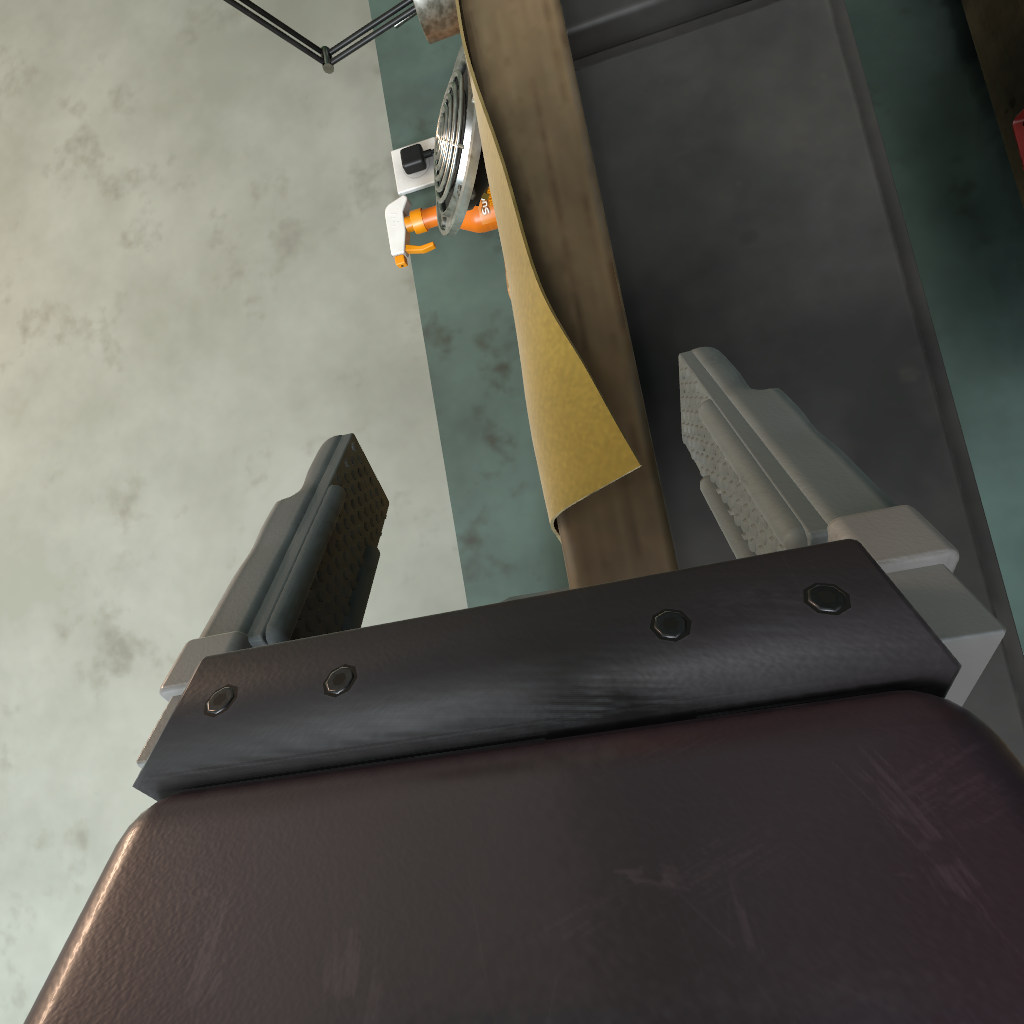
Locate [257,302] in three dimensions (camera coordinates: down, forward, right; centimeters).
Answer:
(-38.8, 92.9, -47.2)

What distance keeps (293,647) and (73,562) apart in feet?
3.961

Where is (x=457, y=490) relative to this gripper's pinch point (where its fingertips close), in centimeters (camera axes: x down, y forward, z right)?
(-1.2, 68.2, -9.3)

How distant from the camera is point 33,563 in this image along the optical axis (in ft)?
3.219

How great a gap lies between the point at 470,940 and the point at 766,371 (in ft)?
0.769

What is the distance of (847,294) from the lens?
21.7 cm

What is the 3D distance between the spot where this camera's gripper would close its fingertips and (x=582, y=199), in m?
0.099

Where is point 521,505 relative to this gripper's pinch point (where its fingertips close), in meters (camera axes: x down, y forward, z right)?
(0.013, 0.660, 0.013)

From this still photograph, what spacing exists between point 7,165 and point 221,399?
0.763m

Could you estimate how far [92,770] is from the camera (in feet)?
3.033

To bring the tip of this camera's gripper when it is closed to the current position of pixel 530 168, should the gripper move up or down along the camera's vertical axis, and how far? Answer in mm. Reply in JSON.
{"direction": "up", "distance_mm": 105}

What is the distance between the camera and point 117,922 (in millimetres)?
49

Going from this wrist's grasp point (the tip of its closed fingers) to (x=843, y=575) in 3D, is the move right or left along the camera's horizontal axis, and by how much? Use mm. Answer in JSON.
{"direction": "right", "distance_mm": 37}

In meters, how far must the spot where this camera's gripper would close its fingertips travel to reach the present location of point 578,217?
0.093

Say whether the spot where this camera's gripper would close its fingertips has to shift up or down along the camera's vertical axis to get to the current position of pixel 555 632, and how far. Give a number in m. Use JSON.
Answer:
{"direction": "down", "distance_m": 0.039}

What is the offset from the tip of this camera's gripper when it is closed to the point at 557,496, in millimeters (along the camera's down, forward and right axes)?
(18, 16, 13)

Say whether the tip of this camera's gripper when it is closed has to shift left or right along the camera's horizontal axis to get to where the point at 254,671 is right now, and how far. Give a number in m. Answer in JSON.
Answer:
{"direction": "left", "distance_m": 0.039}

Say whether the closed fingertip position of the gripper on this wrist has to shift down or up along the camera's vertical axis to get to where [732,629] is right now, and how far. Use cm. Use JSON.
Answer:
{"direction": "down", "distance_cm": 3.7}

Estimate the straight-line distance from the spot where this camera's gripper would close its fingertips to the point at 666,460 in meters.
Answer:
0.100

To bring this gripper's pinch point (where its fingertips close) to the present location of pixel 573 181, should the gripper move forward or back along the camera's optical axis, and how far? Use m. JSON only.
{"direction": "forward", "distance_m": 0.033}
